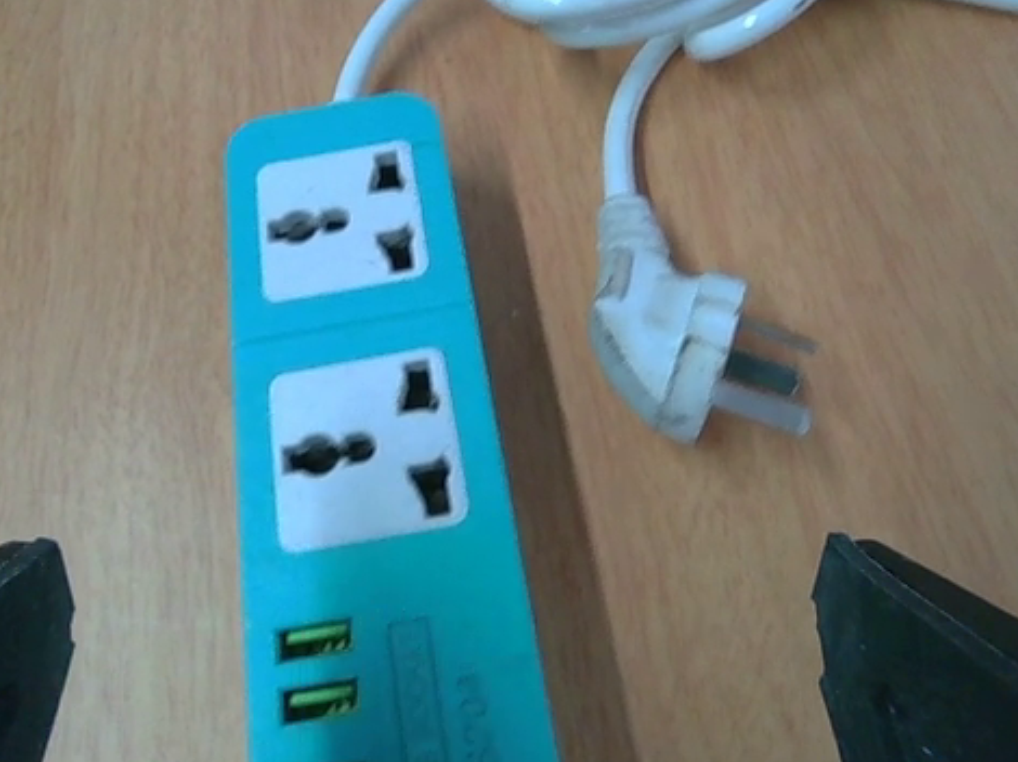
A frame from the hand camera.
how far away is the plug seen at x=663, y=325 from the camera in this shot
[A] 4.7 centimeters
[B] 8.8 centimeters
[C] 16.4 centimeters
C
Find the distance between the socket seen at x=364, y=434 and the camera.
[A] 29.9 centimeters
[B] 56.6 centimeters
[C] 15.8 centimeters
C
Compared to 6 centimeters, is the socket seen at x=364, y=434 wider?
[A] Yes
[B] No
B
